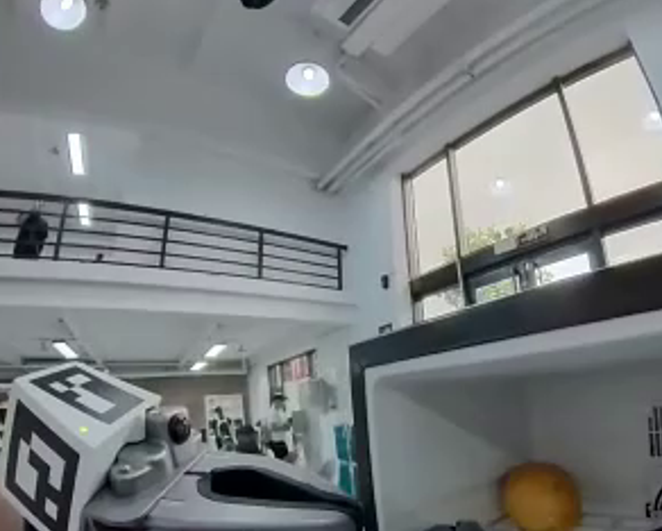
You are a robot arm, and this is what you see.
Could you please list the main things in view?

Railing, windows, ceiling lights, marked cube, gripper, open compartment, round orange-yellow object

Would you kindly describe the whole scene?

This is a tilted view of a bright, high-ceilinged indoor space with an upper level behind a dark railing and tall windows on the right. In the foreground, part of a gripper and a cube with black-and-white markers are at the lower left. An open white compartment with a dark edge, holding a round orange-yellow object, is at the lower right.

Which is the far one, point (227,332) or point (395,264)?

Point (227,332)

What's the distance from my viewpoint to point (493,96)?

Around 3.75 metres

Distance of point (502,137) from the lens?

Around 3.77 metres

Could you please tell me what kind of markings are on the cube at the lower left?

It has blocky black-and-white square markers on its faces.

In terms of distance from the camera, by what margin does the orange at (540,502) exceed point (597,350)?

Around 0.07 metres

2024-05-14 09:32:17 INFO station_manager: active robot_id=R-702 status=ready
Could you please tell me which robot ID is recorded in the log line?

R-702

